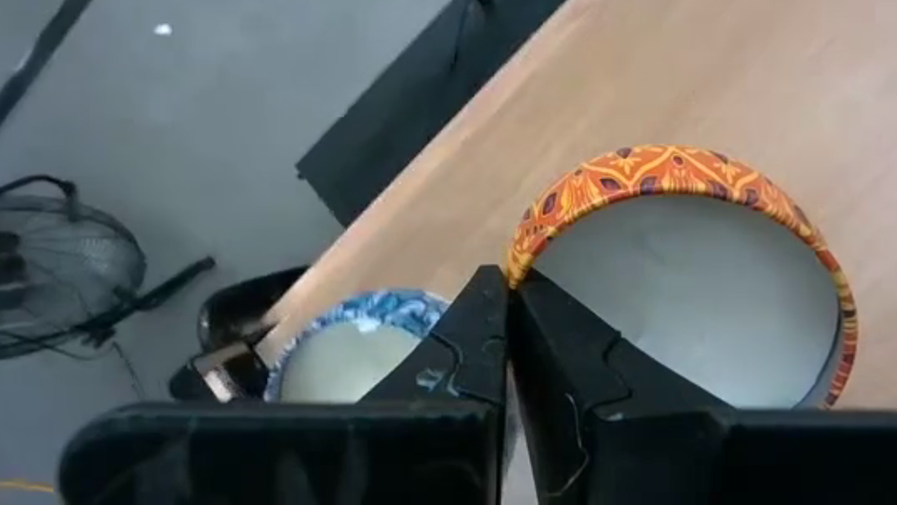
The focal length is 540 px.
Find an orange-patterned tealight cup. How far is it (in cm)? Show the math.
Pixel: (700, 265)
Edge pixels: (554, 186), (854, 346)
Apparent size = sqrt((854 - 554)**2 + (346 - 186)**2) = 340 px
True size ~ 6.3 cm
Depth = focal length * true size / apparent size = 540 * 6.3 / 340 = 10.0 cm
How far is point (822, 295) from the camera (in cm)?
10.0
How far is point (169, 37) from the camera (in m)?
1.382
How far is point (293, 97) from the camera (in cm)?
127.9
